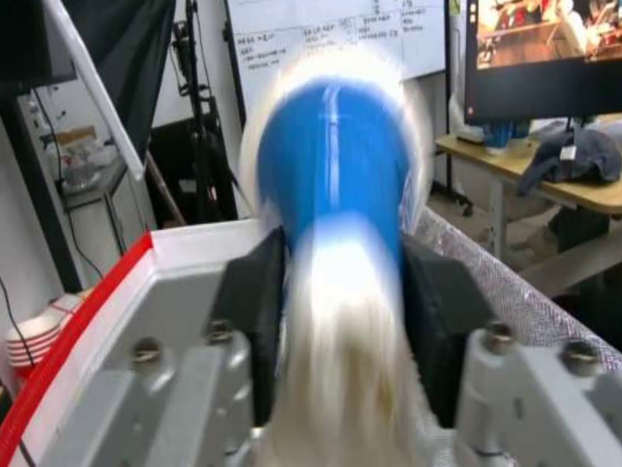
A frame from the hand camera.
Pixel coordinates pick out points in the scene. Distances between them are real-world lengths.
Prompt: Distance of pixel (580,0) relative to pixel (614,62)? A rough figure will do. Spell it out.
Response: Six inches

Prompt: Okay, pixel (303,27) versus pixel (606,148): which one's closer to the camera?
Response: Pixel (606,148)

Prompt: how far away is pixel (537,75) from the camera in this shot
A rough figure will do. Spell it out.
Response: Forty-four inches

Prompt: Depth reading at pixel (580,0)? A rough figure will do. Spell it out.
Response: Forty-one inches

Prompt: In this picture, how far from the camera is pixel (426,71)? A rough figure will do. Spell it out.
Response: One hundred nine inches

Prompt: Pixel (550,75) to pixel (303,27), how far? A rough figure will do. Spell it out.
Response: Sixty-three inches

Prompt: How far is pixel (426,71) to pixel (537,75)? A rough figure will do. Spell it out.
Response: Sixty-nine inches

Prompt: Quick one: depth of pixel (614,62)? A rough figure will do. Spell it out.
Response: Forty-two inches

